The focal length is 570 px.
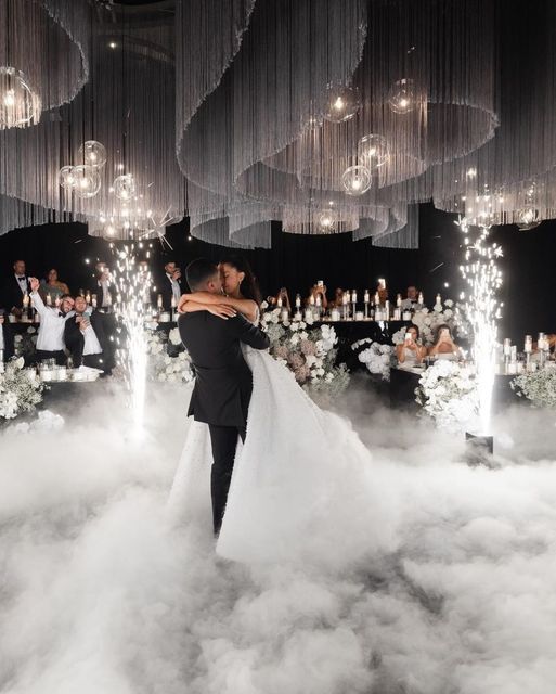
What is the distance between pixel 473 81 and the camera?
9.05 feet

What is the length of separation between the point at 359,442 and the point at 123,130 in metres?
2.72

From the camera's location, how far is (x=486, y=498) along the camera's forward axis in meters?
3.65

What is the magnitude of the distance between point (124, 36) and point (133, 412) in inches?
125

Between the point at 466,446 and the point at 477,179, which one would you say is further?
the point at 466,446

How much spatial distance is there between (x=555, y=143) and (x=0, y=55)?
280cm

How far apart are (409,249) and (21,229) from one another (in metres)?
6.49

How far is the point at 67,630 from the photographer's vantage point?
215 cm

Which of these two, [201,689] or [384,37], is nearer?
[201,689]

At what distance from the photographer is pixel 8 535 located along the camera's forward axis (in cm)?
310

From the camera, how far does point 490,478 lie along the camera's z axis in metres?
4.05

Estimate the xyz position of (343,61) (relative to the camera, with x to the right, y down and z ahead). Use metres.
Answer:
(0.26, -1.16, 2.31)

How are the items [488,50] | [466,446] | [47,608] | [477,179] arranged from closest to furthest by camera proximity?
1. [47,608]
2. [488,50]
3. [477,179]
4. [466,446]

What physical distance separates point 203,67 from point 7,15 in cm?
90

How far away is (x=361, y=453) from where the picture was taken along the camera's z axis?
11.7 feet

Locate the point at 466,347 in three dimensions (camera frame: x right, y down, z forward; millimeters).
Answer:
(2324, 7, 7035)

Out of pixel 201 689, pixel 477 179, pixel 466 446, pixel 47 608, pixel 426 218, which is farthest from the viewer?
pixel 426 218

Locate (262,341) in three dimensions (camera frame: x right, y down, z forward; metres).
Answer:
(-0.07, -0.03, 2.82)

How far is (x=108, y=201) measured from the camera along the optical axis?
4.61 meters

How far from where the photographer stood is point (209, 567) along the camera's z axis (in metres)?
2.67

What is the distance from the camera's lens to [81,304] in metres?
6.59

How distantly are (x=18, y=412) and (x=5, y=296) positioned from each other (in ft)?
11.2

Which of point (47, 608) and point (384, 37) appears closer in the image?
point (47, 608)
